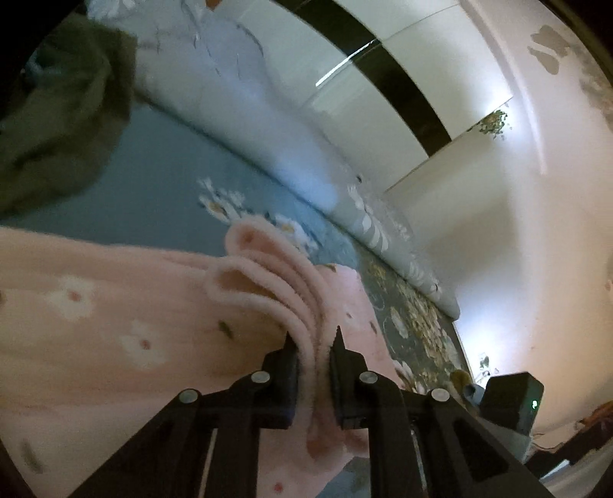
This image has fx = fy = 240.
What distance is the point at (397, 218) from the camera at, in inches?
46.9 in

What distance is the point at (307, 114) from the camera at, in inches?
50.1 in

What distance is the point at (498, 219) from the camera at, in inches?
72.8 in

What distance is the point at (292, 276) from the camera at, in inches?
4.9 in

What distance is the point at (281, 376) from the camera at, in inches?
3.2 in

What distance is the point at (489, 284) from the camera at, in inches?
69.5 in

